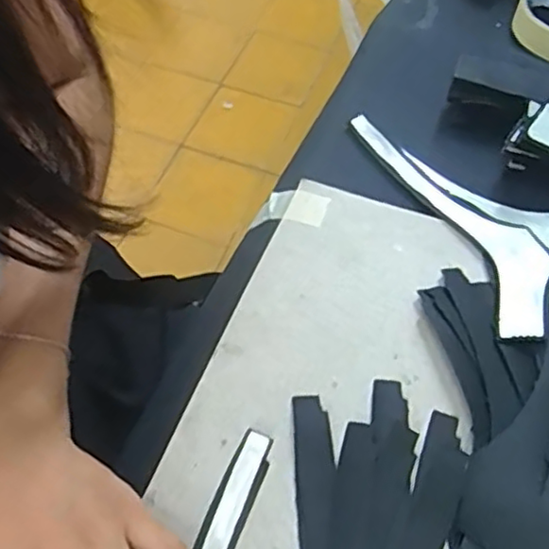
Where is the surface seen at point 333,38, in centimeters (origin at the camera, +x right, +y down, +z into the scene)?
(13.7, -54.8, 147.1)

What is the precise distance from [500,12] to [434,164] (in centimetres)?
19.6

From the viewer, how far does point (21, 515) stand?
0.923ft

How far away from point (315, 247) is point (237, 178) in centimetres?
97.0

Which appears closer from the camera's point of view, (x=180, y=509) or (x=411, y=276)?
(x=180, y=509)

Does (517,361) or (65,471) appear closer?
(65,471)

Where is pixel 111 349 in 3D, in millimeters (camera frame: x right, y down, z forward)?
(-105, 47, 442)

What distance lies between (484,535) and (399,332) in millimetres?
112

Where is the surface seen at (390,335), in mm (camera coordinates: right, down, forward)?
(66, 34, 364)

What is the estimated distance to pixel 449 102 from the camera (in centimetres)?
42.7

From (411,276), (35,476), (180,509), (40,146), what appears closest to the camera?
(40,146)

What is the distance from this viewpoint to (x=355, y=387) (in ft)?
1.152

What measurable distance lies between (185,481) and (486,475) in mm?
146

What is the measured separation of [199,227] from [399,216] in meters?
0.927

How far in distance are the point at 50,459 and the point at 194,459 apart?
68 millimetres

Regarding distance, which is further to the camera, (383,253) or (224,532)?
(383,253)

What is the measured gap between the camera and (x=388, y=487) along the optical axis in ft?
1.040

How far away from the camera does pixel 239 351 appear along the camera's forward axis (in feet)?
1.182

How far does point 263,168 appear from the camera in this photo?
1348 mm

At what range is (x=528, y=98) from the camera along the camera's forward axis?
1.299 ft

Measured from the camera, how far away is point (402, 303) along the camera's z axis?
14.64 inches

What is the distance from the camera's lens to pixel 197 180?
1.331 meters

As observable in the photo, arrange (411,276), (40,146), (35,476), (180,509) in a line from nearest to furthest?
(40,146) < (35,476) < (180,509) < (411,276)
